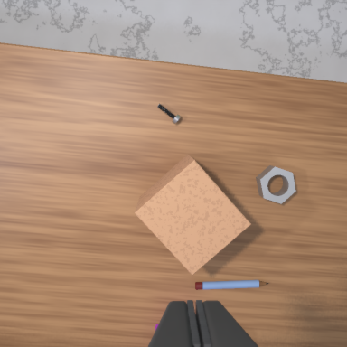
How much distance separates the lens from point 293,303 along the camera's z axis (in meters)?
0.460

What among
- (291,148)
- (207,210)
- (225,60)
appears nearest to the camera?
(207,210)

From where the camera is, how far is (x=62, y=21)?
1.168m

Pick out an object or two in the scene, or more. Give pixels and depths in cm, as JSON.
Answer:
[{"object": "box", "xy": [190, 214], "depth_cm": 35.1}, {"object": "bolt", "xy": [170, 114], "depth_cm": 42.0}, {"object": "nut", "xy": [286, 186], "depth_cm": 43.0}, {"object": "pen", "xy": [228, 285], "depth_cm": 44.4}]

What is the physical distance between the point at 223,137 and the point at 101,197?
6.33 inches

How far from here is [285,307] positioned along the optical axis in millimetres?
460

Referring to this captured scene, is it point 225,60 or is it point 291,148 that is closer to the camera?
point 291,148

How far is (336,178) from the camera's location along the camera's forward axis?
443mm

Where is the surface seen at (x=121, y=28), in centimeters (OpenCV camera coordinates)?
(-16.6, -46.5, 117.7)

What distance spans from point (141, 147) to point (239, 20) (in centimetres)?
92.5

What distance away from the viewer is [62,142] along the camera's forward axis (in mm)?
426

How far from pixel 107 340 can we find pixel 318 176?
12.92 inches

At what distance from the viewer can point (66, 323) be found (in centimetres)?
45.1

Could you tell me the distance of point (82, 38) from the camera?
3.859 feet

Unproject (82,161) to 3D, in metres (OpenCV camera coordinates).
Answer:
(-0.106, -0.014, 0.430)

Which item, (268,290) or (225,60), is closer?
(268,290)

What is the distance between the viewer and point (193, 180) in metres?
0.348

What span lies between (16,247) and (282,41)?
1072mm
